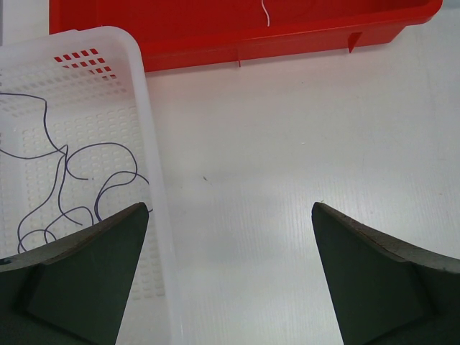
**How far forward, along the gripper's axis, is the red tray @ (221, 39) from the tips of the jaws?
Options: 16.3cm | 23.1cm**
23.1cm

